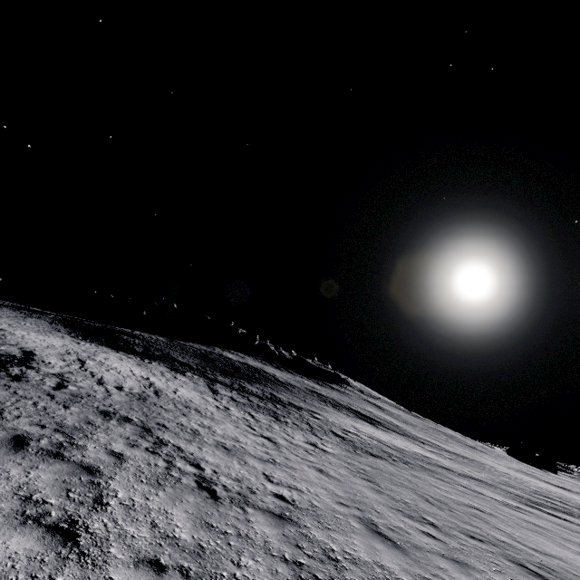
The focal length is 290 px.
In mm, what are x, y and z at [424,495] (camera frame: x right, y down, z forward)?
(5482, 8361, 11812)

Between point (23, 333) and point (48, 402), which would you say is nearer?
point (48, 402)

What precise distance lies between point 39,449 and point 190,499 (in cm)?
343

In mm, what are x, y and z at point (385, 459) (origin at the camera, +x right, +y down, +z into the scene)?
(5836, 10318, 17703)

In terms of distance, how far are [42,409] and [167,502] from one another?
20.1ft

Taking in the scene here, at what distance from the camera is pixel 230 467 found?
27.7 feet

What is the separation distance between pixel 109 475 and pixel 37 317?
38.4 meters

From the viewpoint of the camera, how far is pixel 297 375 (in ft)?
193

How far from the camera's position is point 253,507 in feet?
20.7

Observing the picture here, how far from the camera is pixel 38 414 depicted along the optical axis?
8188 millimetres

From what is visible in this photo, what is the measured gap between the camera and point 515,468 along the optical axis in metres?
45.3

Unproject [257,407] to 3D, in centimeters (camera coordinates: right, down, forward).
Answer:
(-251, 915, 2261)

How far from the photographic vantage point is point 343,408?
39.6 meters

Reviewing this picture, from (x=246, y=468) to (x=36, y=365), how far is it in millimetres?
13430

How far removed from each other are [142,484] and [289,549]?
315 centimetres

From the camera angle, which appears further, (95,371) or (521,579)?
(95,371)

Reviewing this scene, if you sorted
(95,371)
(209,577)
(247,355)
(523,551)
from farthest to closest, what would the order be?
1. (247,355)
2. (95,371)
3. (523,551)
4. (209,577)

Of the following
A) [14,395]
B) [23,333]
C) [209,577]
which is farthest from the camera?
[23,333]

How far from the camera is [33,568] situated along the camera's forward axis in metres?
3.25

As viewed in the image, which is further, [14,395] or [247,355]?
[247,355]

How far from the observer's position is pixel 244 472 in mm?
8305

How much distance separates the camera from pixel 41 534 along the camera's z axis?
3.79 meters

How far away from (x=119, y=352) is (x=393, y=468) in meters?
26.6
